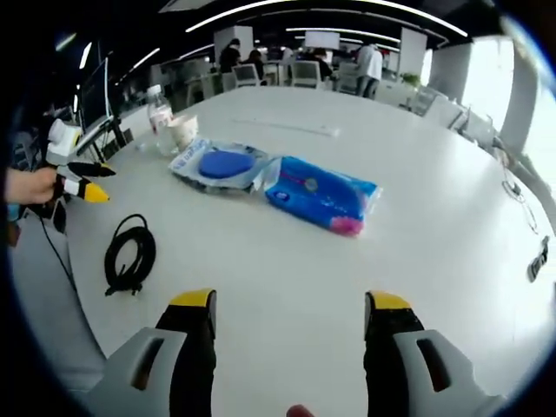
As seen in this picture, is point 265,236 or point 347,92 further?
point 347,92

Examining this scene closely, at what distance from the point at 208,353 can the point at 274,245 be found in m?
0.14

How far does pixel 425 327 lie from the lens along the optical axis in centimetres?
12.2

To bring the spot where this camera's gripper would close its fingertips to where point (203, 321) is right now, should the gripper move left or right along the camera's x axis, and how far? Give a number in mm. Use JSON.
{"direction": "left", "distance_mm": 53}

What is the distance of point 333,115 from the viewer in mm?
497

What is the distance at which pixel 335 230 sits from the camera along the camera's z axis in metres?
0.21

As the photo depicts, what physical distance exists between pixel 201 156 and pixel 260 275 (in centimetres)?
27.1

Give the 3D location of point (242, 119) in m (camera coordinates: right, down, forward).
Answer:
(-0.133, -0.274, 0.484)

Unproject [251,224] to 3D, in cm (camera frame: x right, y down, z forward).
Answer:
(-4.4, 1.5, 21.9)

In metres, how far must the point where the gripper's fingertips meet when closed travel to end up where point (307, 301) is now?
0.04

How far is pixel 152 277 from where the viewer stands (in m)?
0.17

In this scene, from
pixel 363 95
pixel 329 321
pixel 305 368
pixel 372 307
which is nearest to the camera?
pixel 372 307

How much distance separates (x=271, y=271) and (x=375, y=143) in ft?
1.21

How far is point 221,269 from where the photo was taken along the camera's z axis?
0.18 m

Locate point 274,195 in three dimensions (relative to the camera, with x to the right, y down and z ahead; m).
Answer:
(-0.018, -0.021, 0.239)

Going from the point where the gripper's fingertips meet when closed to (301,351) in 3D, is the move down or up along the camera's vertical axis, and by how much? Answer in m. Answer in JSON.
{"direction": "down", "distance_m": 0.064}

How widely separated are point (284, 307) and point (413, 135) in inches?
23.57

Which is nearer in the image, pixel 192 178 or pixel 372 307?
pixel 372 307

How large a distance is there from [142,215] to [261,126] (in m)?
0.35

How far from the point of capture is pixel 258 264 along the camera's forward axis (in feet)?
0.60

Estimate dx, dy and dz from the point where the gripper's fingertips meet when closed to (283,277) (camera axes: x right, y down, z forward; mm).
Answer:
(-16, 9, 46)

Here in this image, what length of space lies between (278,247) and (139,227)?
0.21 meters

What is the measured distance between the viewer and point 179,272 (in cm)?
17.3

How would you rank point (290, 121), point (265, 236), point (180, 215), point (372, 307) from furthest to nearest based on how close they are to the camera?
point (290, 121)
point (180, 215)
point (265, 236)
point (372, 307)

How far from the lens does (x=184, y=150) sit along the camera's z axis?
0.32 metres

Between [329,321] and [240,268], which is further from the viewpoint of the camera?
[240,268]

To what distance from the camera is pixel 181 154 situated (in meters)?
0.31
